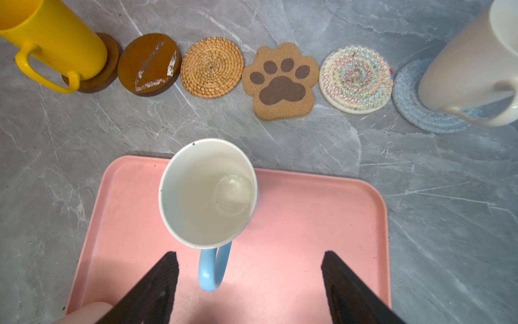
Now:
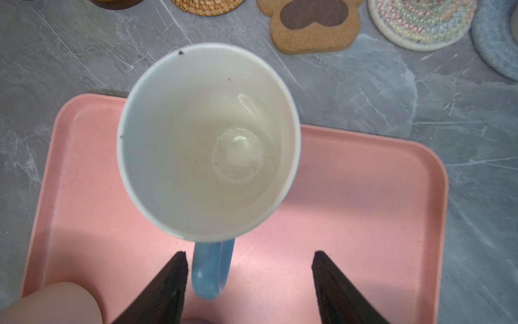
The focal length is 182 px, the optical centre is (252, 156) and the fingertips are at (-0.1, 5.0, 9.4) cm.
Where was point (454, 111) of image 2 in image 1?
[389, 155]
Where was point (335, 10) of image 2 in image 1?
[296, 91]
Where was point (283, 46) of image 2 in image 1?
[262, 116]
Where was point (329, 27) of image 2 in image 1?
[293, 102]
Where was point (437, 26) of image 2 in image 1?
[367, 97]
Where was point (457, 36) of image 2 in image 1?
[382, 103]
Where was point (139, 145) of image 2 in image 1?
[169, 194]
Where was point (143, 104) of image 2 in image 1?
[174, 170]
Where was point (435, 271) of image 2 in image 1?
[386, 281]
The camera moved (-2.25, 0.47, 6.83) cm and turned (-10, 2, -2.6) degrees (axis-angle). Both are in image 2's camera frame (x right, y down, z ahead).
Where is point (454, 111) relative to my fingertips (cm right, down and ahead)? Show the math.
Same point in image 1: (389, 155)
Lens distortion: small
Corrected for the turn = (389, 155) rotated by (10, -2, 2.6) degrees = (382, 129)
Disparity in x = 382 - 454 = -72 px
Pixels from centre = 382 - 252 = 130 px
Depth = (focal length * move right - pixels from centre * move ahead) / disparity = (182 * (-2.25) - 130 * 6.83) / (-72) = (-409.5 - 887.9) / (-72) = -1297.4 / (-72) = 18.0 cm
Right of the camera: about 20.1 cm
Down from the camera: about -4.2 cm
From the fingertips = (right, down, depth) - fingertips = (20.1, -4.2, 18.0) - (-0.1, 5.0, 9.4) = (20.2, -9.2, 8.6) cm
Between the fingers? no
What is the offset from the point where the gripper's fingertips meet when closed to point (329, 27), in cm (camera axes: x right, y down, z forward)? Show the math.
Same point in image 1: (293, 102)
Lens distortion: small, but non-square pixels can throw off triangulation
Depth by eye: about 18.4 cm
Right of the camera: about 7.8 cm
Down from the camera: about -12.2 cm
From the fingertips = (right, down, depth) - fingertips = (7.8, -12.2, 18.4) - (-0.1, 5.0, 9.4) = (7.9, -17.2, 9.0) cm
Between the fingers? no
